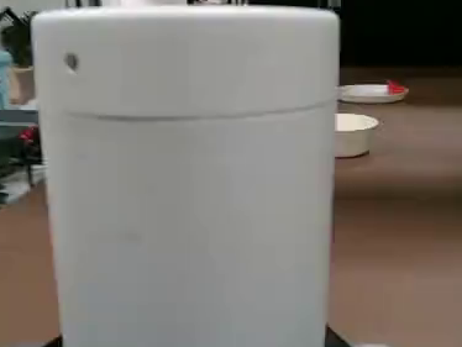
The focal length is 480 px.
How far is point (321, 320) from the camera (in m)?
0.096
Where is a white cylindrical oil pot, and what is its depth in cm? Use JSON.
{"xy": [193, 219], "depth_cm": 7.5}
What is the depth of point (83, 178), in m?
0.077
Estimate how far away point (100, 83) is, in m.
0.071
